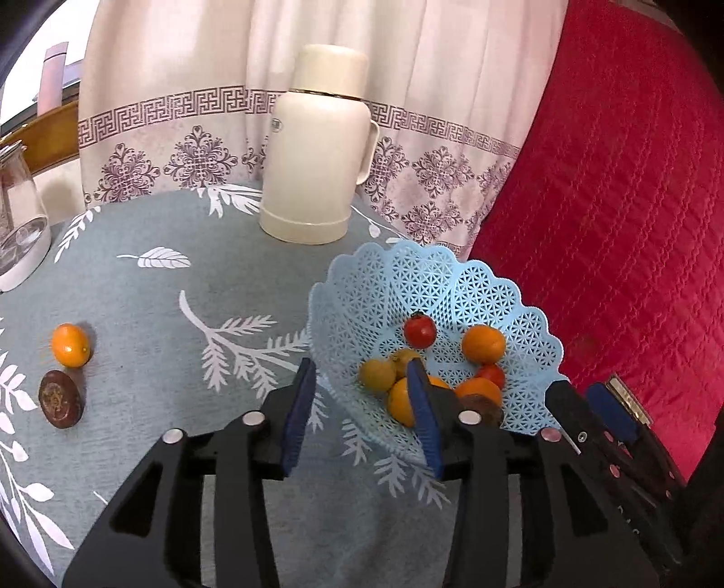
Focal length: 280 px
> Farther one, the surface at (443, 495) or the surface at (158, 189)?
The surface at (158, 189).
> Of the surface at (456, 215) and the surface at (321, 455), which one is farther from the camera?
The surface at (456, 215).
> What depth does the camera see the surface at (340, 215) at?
34.4 cm.
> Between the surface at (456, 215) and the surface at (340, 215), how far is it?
64.6 cm.
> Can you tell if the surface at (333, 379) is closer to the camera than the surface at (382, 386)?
Yes.
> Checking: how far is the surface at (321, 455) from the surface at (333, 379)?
5.4 cm.
